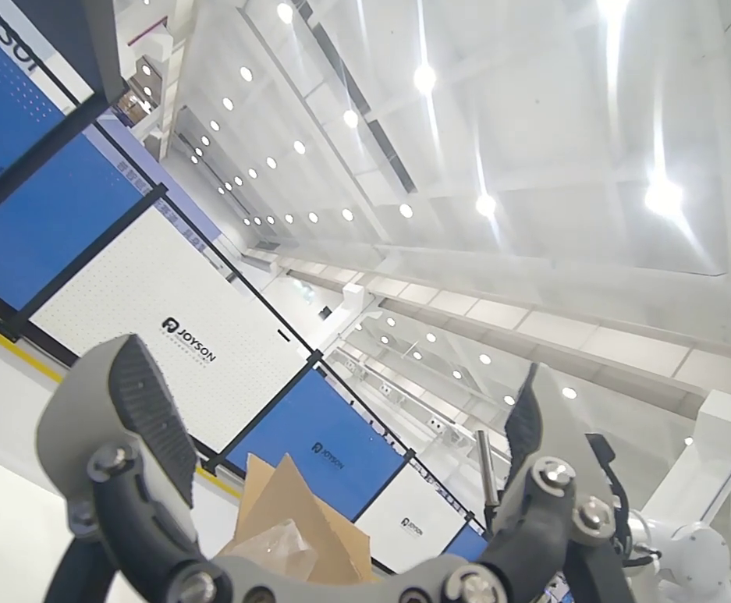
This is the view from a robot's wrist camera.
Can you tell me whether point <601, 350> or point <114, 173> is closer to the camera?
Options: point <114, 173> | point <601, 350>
point <114, 173>
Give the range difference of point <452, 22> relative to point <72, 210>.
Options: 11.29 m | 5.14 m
5.14 m
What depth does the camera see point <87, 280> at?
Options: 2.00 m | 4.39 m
2.00 m
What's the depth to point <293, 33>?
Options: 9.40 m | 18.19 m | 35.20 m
9.40 m
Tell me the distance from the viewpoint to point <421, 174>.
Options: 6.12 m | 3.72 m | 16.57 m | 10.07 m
10.07 m
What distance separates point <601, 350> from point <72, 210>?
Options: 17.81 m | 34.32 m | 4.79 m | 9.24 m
9.24 m
